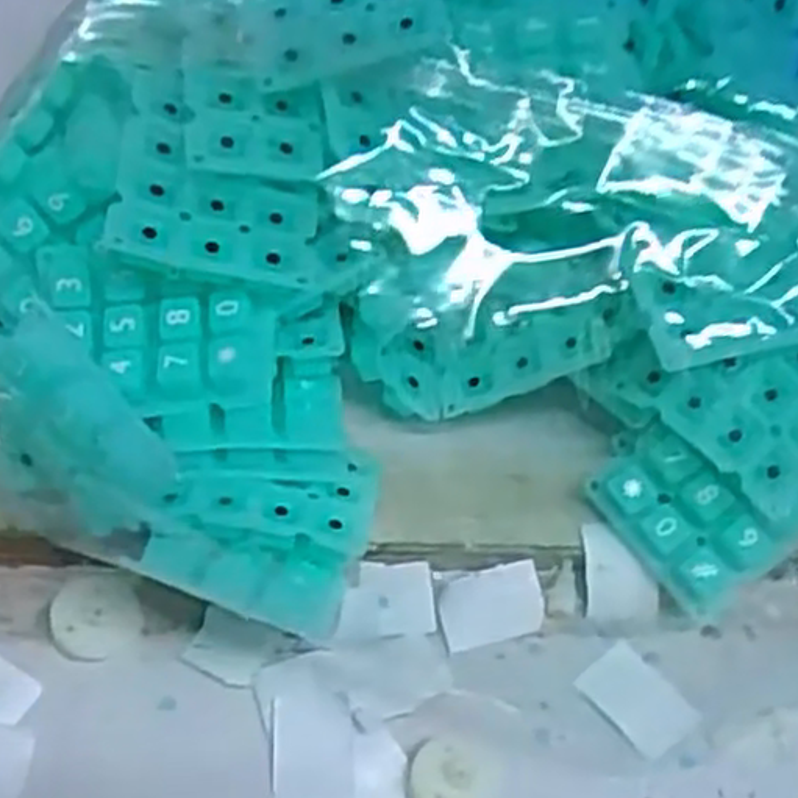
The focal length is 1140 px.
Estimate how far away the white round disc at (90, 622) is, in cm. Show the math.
Edge pixels: (47, 616), (143, 616)
Physical size ≈ 2.6 cm
Size in the image = 143 − 47 = 96 px
Distance from the camera = focal length × physical size ÷ size in the image = 1140 × 2.6 ÷ 96 = 30.9 cm
